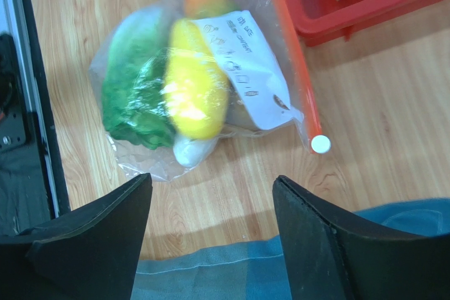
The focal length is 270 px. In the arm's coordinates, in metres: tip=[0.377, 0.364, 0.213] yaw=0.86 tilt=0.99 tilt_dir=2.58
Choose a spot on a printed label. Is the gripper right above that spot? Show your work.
Printed label: at (246, 68)
Going straight down, the gripper lands at: (246, 176)
Error right in the picture ~ 0.013 m
Error up in the picture ~ 0.095 m
Picture right, in the arm's axes = (cos(yaw), sin(yaw)) = (cos(0.86), sin(0.86)) = (0.652, 0.758)
Picture up, in the arm's axes = (-sin(yaw), cos(yaw)) = (-0.758, 0.652)
Move = error right * picture right + error up * picture up = 0.013 * (0.652, 0.758) + 0.095 * (-0.758, 0.652) = (-0.064, 0.072) m
New position = tip + move = (0.377, 0.364) + (-0.064, 0.072) = (0.313, 0.436) m
Length of the move = sqrt((-0.064)**2 + 0.072**2) = 0.096 m
Lined up (within 0.02 m)? 0.096 >= 0.02, so no
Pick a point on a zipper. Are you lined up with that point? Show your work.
Zipper: at (309, 101)
Going straight down, the gripper lands at: (246, 176)
Error right in the picture ~ 0.067 m
Error up in the picture ~ 0.067 m
Picture right, in the arm's axes = (cos(yaw), sin(yaw)) = (cos(0.86), sin(0.86)) = (0.652, 0.758)
Picture up, in the arm's axes = (-sin(yaw), cos(yaw)) = (-0.758, 0.652)
Move = error right * picture right + error up * picture up = 0.067 * (0.652, 0.758) + 0.067 * (-0.758, 0.652) = (-0.007, 0.094) m
New position = tip + move = (0.377, 0.364) + (-0.007, 0.094) = (0.370, 0.458) m
Length of the move = sqrt((-0.007)**2 + 0.094**2) = 0.094 m
Lined up (within 0.02 m)? 0.094 >= 0.02, so no
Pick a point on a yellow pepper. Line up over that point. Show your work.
Yellow pepper: at (196, 93)
Going straight down, the gripper lands at: (246, 176)
Error right in the picture ~ -0.035 m
Error up in the picture ~ 0.077 m
Picture right, in the arm's axes = (cos(yaw), sin(yaw)) = (cos(0.86), sin(0.86)) = (0.652, 0.758)
Picture up, in the arm's axes = (-sin(yaw), cos(yaw)) = (-0.758, 0.652)
Move = error right * picture right + error up * picture up = -0.035 * (0.652, 0.758) + 0.077 * (-0.758, 0.652) = (-0.081, 0.024) m
New position = tip + move = (0.377, 0.364) + (-0.081, 0.024) = (0.296, 0.388) m
Length of the move = sqrt((-0.081)**2 + 0.024**2) = 0.084 m
Lined up to begin with (within 0.02 m)? 0.084 >= 0.02, so no
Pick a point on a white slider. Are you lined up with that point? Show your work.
White slider: at (320, 144)
Going straight down, the gripper lands at: (246, 176)
Error right in the picture ~ 0.073 m
Error up in the picture ~ 0.027 m
Picture right, in the arm's axes = (cos(yaw), sin(yaw)) = (cos(0.86), sin(0.86)) = (0.652, 0.758)
Picture up, in the arm's axes = (-sin(yaw), cos(yaw)) = (-0.758, 0.652)
Move = error right * picture right + error up * picture up = 0.073 * (0.652, 0.758) + 0.027 * (-0.758, 0.652) = (0.027, 0.073) m
New position = tip + move = (0.377, 0.364) + (0.027, 0.073) = (0.404, 0.437) m
Length of the move = sqrt(0.027**2 + 0.073**2) = 0.078 m
Lined up (within 0.02 m)? 0.078 >= 0.02, so no
